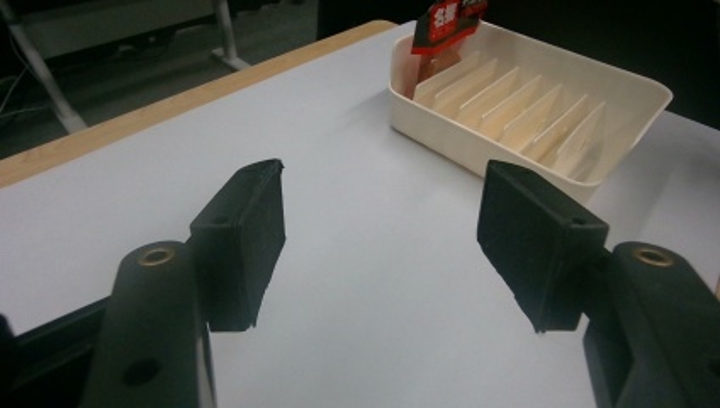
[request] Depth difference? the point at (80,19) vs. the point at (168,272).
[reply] roughly 1283mm
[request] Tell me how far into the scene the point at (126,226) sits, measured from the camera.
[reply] roughly 303mm
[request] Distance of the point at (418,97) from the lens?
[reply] roughly 379mm
